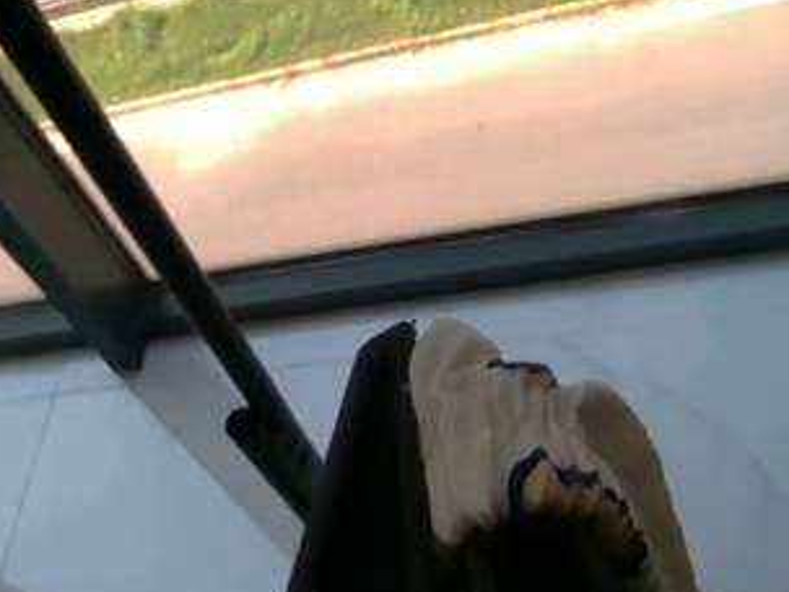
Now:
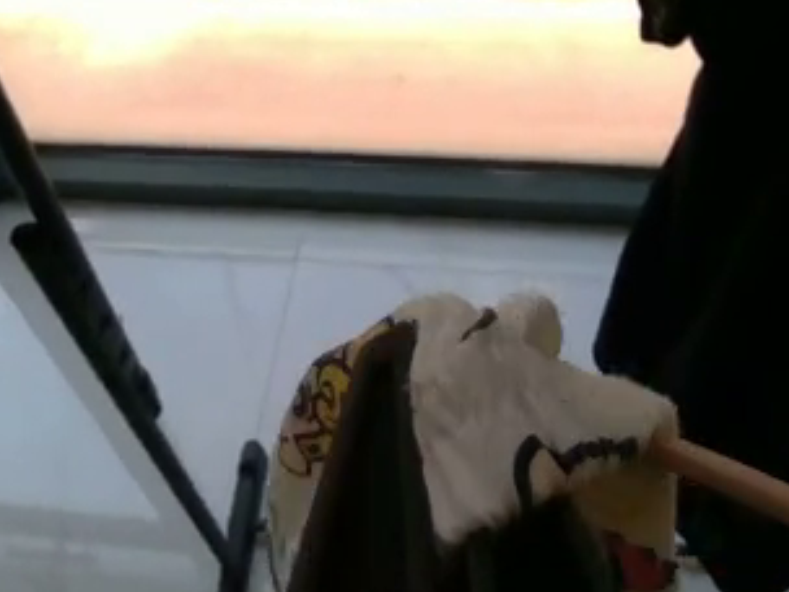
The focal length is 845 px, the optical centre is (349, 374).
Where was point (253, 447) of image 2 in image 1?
hidden
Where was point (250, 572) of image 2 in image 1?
out of view
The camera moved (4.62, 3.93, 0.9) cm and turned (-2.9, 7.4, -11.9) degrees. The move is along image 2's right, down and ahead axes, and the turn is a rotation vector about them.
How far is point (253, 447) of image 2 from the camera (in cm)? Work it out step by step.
Match in image 1: hidden, so can't triangulate
Depth ~ 102.0 cm
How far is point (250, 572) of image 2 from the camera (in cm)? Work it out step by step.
Match in image 1: out of view, so can't triangulate
Depth ~ 96.9 cm
